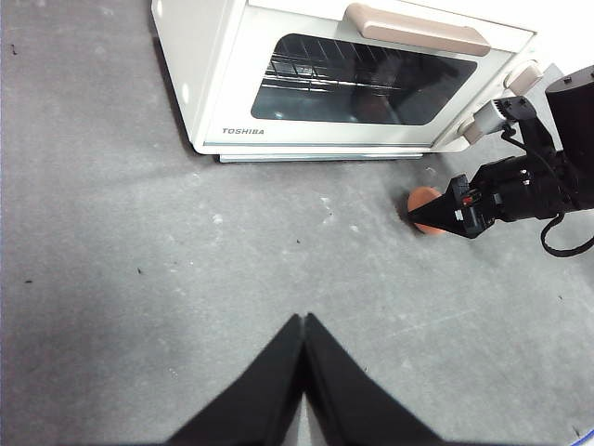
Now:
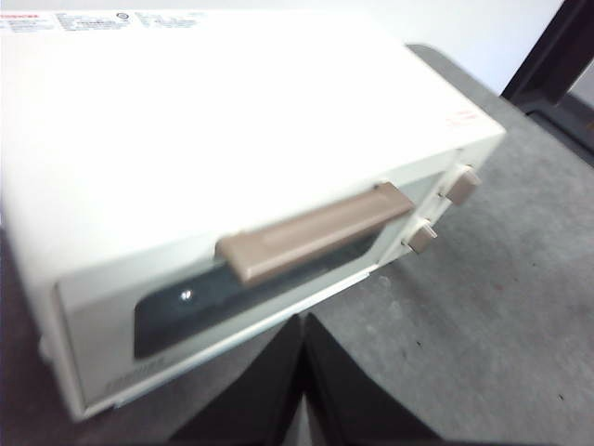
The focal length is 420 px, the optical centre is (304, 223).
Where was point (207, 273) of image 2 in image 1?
[329, 41]
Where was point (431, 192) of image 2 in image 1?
[498, 75]
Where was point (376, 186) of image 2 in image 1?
[465, 26]
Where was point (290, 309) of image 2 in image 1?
[353, 150]
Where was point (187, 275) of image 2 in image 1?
[318, 31]
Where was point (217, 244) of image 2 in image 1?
[349, 6]
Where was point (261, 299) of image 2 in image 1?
[343, 116]
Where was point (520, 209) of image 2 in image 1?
hidden
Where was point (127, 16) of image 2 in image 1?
out of view
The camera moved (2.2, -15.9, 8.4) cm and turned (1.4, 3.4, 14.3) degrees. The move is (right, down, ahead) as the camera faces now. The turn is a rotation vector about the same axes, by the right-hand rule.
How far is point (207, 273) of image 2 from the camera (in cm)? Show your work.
Match in image 1: (329, 41)
Lens distortion: small
With the camera's turn undone = (329, 41) rotated by (-1.4, -3.4, -14.3) degrees = (260, 55)
Shift in y = 55 − 273 = -218 px
Pixels from centre = 55 − 223 = -168 px
Depth = (focal length × move down − pixels from centre × move ahead) ÷ shift = (420 × (-15.9) − (-168) × 8.4) ÷ (-218) = (-6678 − (-1411.2)) ÷ (-218) = -5266.8 ÷ (-218) = 24.2 cm
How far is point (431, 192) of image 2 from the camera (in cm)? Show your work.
Match in image 1: (498, 75)
Lens distortion: small
With the camera's turn undone = (498, 75) rotated by (-1.4, -3.4, -14.3) degrees = (428, 51)
Shift in y = 51 − 192 = -141 px
Pixels from centre = 51 − 223 = -172 px
Depth = (focal length × move down − pixels from centre × move ahead) ÷ shift = (420 × (-15.9) − (-172) × 8.4) ÷ (-141) = (-6678 − (-1444.8)) ÷ (-141) = -5233.2 ÷ (-141) = 37.1 cm
